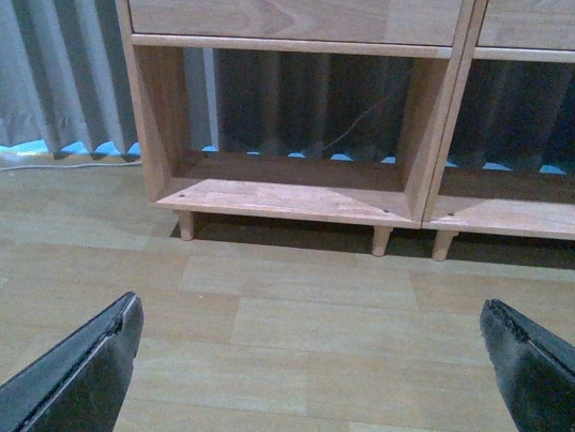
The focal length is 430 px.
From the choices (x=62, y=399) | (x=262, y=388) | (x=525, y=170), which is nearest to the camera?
(x=62, y=399)

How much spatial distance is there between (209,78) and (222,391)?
2.622 ft

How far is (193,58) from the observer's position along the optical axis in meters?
1.11

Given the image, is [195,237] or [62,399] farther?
[195,237]

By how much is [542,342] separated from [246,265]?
0.91 meters

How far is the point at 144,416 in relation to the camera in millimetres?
654

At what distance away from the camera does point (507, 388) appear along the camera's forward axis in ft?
0.30

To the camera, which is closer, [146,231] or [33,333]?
[33,333]

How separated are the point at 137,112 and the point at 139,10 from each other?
19.0 cm

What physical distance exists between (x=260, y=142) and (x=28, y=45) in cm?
68.6

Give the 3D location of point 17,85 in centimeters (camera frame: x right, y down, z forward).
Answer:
(-79.5, -38.5, 122.6)

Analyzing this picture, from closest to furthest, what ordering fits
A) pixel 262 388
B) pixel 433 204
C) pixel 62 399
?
1. pixel 62 399
2. pixel 262 388
3. pixel 433 204

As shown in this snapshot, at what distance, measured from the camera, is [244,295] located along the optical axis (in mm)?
895

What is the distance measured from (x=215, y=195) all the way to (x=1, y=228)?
0.56 meters

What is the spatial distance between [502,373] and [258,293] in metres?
0.83

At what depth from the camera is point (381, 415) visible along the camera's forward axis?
678 mm

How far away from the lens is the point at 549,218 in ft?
3.21

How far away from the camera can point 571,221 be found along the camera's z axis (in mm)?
976

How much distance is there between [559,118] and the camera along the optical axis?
3.843ft

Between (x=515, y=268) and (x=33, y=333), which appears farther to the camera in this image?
(x=515, y=268)

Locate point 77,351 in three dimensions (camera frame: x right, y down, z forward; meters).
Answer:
(-0.039, 0.025, 0.076)

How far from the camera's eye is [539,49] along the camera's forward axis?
0.73 metres

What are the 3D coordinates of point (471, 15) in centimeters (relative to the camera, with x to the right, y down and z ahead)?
(30.1, -32.8, 70.9)
